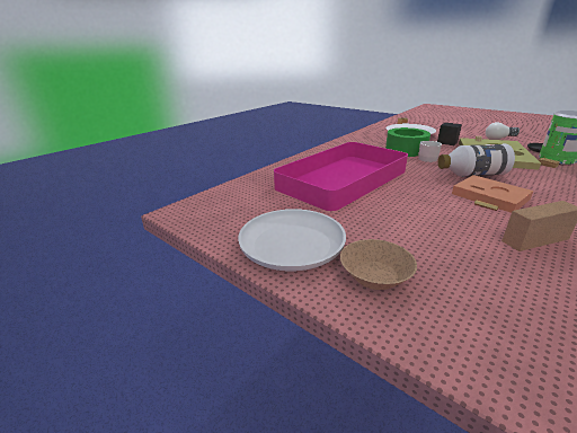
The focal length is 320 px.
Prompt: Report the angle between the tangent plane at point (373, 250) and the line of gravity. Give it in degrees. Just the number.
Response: 37

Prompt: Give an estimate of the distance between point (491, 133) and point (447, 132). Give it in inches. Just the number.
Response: 5

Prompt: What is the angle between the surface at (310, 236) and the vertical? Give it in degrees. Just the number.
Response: 90

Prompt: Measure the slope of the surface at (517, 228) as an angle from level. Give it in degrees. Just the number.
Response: 90

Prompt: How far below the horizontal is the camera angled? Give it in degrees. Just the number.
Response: 29

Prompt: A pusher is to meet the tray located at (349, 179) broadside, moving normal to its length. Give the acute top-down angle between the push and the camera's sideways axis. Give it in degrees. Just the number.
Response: 45

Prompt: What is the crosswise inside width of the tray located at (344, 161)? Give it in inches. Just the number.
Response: 6

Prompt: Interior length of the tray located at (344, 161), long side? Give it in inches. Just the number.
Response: 11

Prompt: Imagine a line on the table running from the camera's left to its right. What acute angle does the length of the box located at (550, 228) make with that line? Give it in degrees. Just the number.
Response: 18

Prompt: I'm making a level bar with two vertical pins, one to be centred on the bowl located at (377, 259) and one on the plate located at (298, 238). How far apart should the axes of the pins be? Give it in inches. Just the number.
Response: 5

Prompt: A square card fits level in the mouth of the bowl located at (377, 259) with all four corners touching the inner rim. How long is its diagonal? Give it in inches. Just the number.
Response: 3

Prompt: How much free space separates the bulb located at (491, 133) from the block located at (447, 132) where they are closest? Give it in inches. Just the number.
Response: 3

